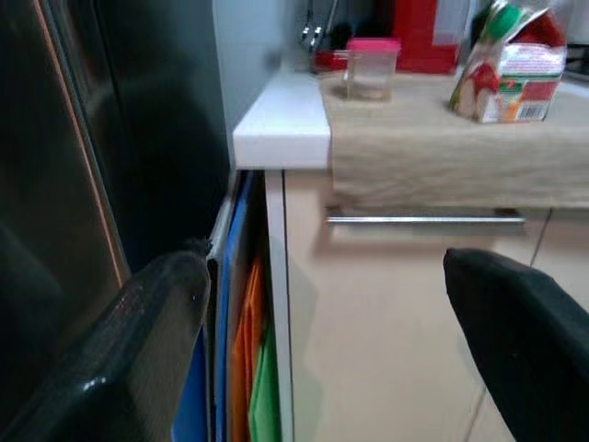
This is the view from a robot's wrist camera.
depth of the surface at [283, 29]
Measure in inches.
It's roughly 33.1 in from the lens.
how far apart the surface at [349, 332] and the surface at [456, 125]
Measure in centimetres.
About 29.9 cm.
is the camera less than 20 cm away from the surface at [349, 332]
Nope.
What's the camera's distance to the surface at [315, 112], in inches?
Its depth is about 16.7 in.
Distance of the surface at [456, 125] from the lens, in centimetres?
The camera is 37.3 cm from the surface at [456, 125].
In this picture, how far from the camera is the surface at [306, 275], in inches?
Roughly 18.4 in.
